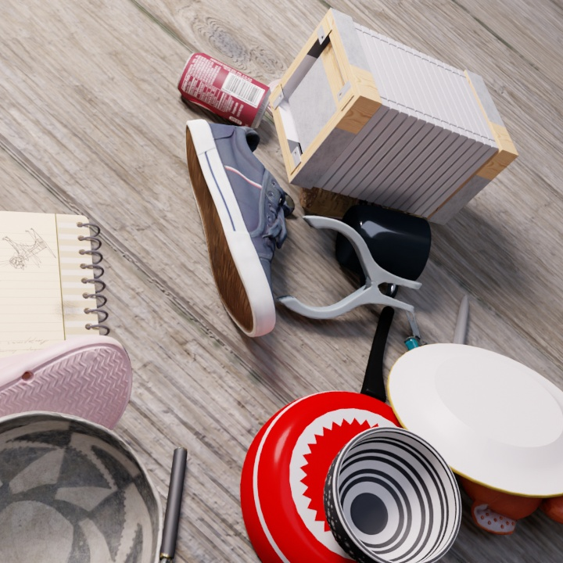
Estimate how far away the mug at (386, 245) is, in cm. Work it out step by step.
Opposite edges: (334, 242), (431, 242)
True span across the line of sight ≈ 11.8 cm
Apparent span = 431 - 334 = 97 px
Focal length ≈ 720 px
Distance = focal length · true span / apparent span = 720 · 11.8 / 97 = 87.6 cm
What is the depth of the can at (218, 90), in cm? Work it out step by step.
Opposite edges: (183, 71), (264, 112)
True span across the line of sight ≈ 12.0 cm
Apparent span = √((264 - 183)² + (112 - 71)²) = 91 px
Distance = focal length · true span / apparent span = 720 · 12.0 / 91 = 94.9 cm
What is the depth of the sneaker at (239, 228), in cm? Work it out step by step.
Opposite edges: (217, 124), (268, 333)
True span across the line of sight ≈ 24.4 cm
Apparent span = √((268 - 217)² + (333 - 124)²) = 215 px
Distance = focal length · true span / apparent span = 720 · 24.4 / 215 = 81.7 cm
